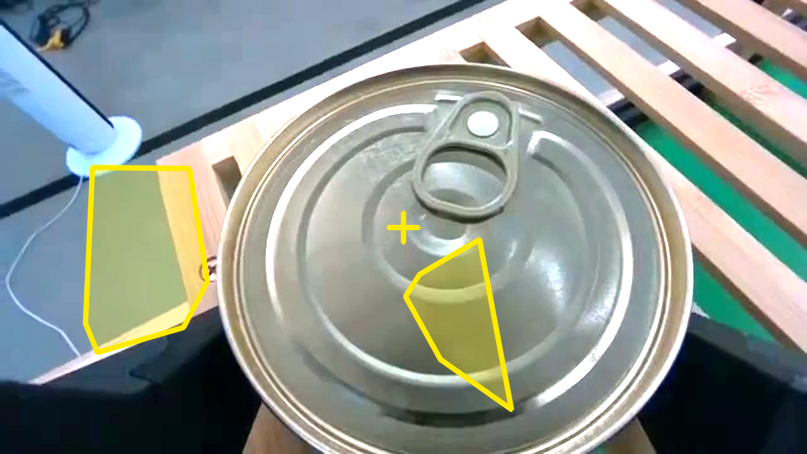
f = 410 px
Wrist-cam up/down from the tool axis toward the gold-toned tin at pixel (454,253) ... Up
